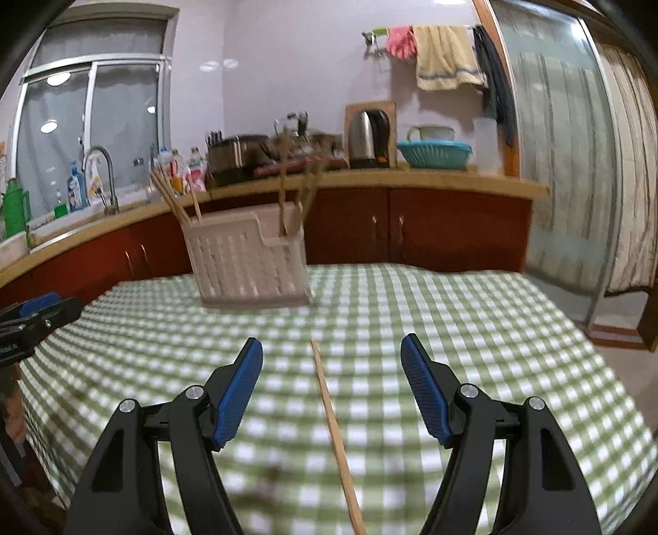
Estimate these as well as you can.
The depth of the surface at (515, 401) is 6.7in.
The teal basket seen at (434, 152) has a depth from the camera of 29.0in.
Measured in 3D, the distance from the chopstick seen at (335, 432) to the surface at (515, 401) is 6.7in.
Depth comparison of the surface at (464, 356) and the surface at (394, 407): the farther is the surface at (464, 356).
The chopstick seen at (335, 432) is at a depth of 6.9in.
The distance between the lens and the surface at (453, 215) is 21.5in.
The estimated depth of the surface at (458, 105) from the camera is 31.9in.
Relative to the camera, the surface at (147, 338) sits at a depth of 12.2in.
